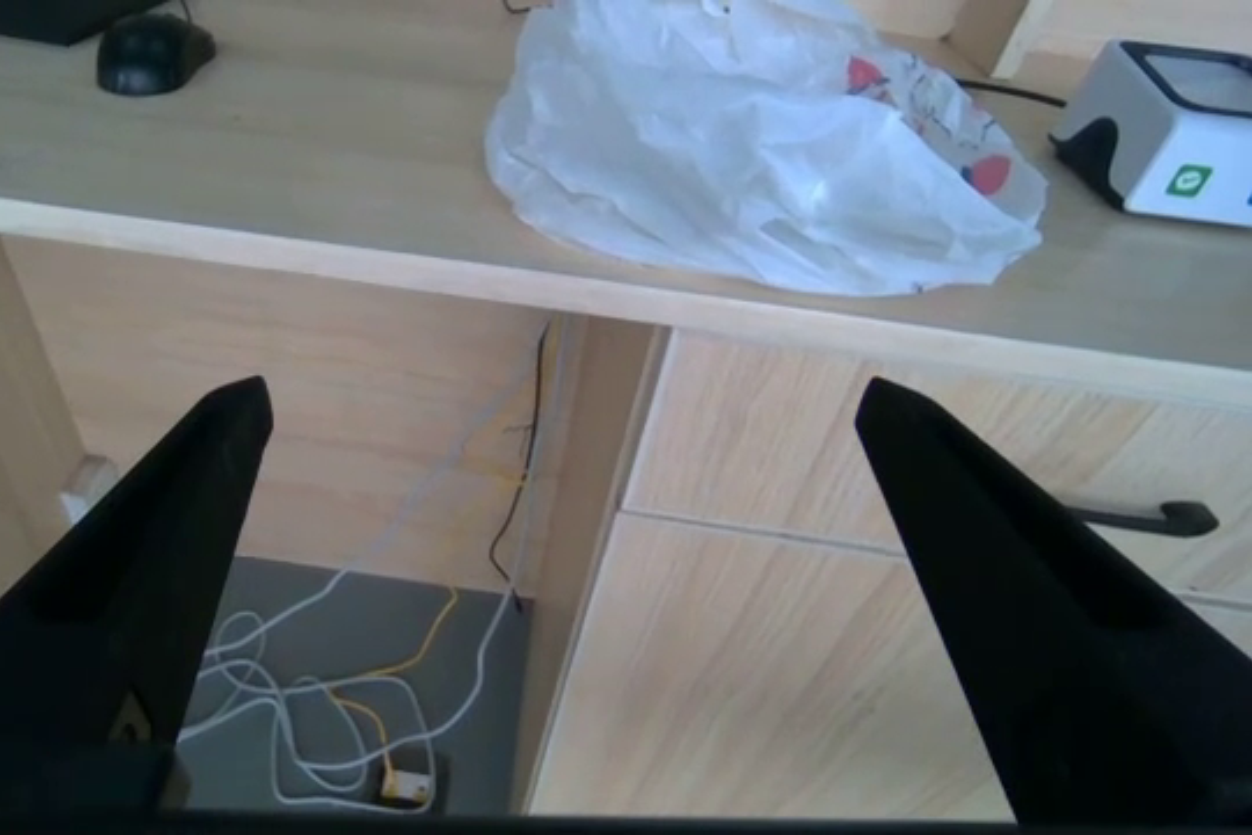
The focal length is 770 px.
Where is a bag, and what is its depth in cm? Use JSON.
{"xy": [747, 140], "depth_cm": 27.1}
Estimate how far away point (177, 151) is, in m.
0.392
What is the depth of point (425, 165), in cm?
40.6
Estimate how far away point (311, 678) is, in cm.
118.2
